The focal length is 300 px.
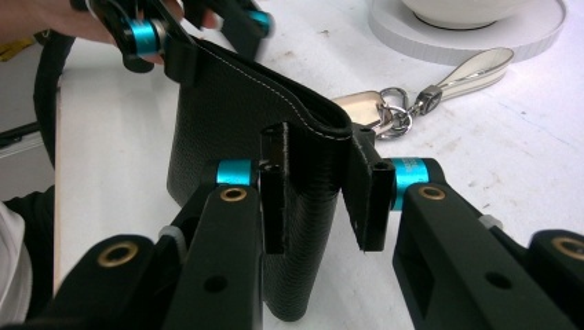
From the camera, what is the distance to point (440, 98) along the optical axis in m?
0.210

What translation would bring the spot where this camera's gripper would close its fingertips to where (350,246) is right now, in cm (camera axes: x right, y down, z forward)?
(2.2, 3.7, 4.6)

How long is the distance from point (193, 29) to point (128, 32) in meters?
0.229

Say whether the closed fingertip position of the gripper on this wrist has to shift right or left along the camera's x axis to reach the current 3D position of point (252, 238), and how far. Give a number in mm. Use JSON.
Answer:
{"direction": "left", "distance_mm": 17}

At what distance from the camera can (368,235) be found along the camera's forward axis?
0.088 meters

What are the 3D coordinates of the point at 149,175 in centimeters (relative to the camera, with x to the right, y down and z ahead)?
(-9.9, 0.7, 20.7)

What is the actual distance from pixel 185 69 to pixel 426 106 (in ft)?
0.519

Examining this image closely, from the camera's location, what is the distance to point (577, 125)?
193 mm

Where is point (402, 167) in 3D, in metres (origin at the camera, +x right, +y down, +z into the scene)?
(0.032, 0.001, 0.085)

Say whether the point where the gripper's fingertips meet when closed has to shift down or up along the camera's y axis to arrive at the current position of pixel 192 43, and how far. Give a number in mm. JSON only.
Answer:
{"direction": "up", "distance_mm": 59}

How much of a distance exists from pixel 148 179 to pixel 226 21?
11.6 centimetres

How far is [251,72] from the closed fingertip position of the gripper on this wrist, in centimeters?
4.8

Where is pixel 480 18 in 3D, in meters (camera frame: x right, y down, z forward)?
(0.151, -0.117, 0.237)

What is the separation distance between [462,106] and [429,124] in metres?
0.032

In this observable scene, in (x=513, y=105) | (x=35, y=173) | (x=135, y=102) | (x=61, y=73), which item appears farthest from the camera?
(x=35, y=173)

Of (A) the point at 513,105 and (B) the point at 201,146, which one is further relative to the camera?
(A) the point at 513,105

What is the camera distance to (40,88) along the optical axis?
0.985 ft

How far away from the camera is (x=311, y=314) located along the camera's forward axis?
0.140m

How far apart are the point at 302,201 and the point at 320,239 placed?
0.71 inches

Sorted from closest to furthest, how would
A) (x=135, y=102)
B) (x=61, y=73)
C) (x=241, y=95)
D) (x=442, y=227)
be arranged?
(x=442, y=227) < (x=241, y=95) < (x=135, y=102) < (x=61, y=73)

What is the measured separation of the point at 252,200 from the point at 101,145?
0.215 m

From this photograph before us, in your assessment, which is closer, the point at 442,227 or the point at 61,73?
the point at 442,227

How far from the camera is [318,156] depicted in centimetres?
9.4

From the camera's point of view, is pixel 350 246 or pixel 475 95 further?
pixel 475 95

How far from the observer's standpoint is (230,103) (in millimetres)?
125

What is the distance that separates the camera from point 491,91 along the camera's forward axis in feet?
0.730

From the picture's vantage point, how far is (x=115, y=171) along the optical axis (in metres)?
0.214
